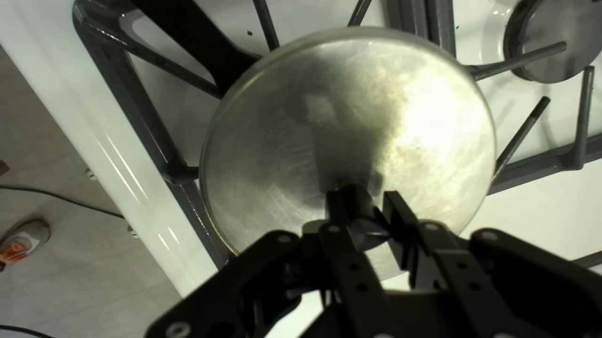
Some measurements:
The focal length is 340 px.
depth of pixel (355,120)
Measure in centimetres. Digits only.
Answer: 15.1
Depth estimate for pixel (554,124), please. Measure in centimetres. Digits only.
Answer: 33.4
Depth to pixel (165,66), please. Measure in centimetres. Digits only.
Answer: 22.4
Using depth, how far is pixel (396,72) from pixel (165,66), in centimetres? Digits only.
Answer: 15.5
